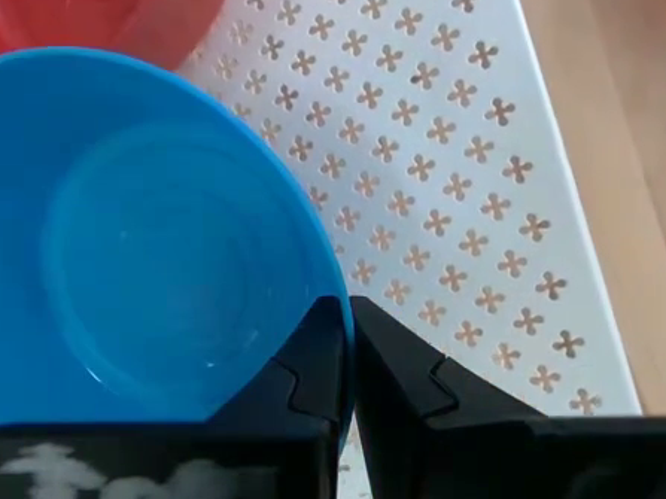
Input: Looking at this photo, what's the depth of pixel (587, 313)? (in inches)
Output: Looks like 5 inches.
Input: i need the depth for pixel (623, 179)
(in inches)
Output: About 10 inches.
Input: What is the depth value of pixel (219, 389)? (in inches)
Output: About 6 inches from the camera.
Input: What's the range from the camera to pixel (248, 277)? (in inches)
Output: Looks like 5 inches.
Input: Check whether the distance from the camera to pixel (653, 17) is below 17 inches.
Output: yep
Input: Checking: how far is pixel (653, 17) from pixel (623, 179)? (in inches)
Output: They're about 3 inches apart.
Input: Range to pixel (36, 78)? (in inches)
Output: Somewhere near 4 inches.
